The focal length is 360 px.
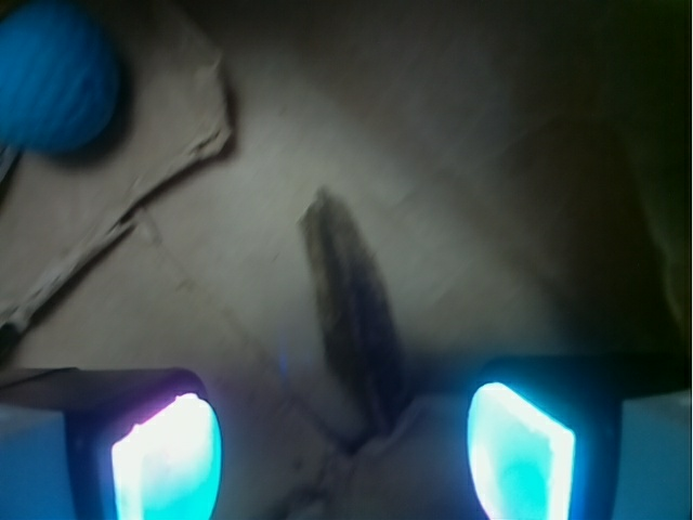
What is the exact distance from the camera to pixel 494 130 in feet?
0.346

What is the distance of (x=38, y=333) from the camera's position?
0.374 ft

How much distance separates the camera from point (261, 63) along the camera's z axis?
10.6cm

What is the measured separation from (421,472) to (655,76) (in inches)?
5.97

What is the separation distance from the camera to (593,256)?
0.353ft

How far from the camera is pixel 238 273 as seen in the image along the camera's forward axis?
0.112m

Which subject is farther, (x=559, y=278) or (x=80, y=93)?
(x=559, y=278)

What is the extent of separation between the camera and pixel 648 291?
108 millimetres

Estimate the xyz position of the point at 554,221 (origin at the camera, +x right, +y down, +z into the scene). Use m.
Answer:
(0.070, -0.014, 0.107)

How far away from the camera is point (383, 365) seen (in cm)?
10.5

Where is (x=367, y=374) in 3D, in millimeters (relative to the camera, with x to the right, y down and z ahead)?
(11, 32, 104)

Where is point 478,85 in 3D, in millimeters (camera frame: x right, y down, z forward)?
(45, -54, 104)

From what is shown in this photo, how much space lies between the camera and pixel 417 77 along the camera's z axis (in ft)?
0.342

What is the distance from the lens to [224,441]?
0.116 meters

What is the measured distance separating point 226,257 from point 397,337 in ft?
0.194

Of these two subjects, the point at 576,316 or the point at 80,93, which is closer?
the point at 80,93

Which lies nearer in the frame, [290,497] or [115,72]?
[115,72]

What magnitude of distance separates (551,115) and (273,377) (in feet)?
0.391

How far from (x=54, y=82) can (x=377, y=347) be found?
0.110m

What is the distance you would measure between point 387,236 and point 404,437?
0.064 m
